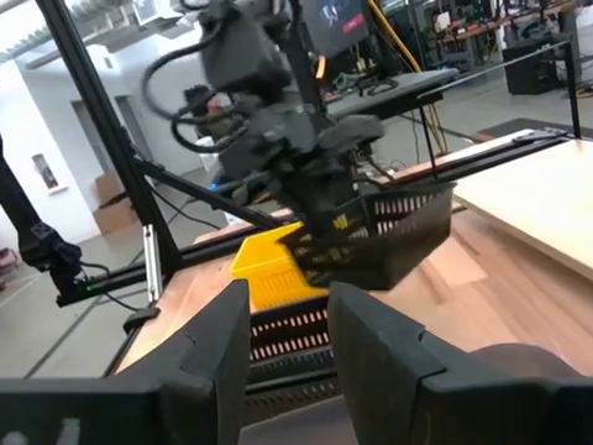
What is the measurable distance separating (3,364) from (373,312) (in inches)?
131.64

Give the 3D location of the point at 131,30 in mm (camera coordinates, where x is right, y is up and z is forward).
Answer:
(-1914, 2233, 4464)

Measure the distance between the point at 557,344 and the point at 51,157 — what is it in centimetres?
550.0

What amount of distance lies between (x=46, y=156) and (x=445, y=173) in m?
5.20

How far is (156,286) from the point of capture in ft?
2.27

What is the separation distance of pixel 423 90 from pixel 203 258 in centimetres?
71.1

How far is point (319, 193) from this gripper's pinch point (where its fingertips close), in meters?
0.28

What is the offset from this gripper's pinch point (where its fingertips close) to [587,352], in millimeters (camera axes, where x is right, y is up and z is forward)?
(219, -79, 213)

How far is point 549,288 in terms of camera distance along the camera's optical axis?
1.331ft

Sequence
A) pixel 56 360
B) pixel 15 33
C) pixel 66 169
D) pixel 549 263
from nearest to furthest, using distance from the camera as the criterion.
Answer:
pixel 549 263 → pixel 56 360 → pixel 15 33 → pixel 66 169

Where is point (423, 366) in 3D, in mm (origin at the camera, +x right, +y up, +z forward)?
(20, -22, 64)

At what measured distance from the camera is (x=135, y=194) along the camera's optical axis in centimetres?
73.4

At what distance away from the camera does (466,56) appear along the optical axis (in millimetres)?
4204

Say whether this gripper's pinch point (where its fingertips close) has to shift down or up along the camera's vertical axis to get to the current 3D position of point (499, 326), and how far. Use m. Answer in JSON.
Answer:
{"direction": "down", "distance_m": 0.074}

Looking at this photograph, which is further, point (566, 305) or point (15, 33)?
point (15, 33)

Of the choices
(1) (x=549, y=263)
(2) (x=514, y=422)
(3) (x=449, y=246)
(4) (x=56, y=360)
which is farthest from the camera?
(4) (x=56, y=360)

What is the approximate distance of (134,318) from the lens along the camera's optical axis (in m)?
0.62

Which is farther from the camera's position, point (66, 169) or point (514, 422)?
point (66, 169)

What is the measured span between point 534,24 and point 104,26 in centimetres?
439.3

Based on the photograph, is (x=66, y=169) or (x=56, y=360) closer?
(x=56, y=360)

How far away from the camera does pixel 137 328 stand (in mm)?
600

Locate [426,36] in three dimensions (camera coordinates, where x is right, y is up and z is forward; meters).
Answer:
(1.310, 1.887, 4.208)

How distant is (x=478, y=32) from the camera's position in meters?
4.05

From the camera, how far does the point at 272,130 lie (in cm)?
35.6

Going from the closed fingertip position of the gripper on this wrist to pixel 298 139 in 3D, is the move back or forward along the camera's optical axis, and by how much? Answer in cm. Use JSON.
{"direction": "forward", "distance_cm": 25.4}

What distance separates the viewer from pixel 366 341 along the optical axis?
0.08 m

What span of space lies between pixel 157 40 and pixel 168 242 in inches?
184.57
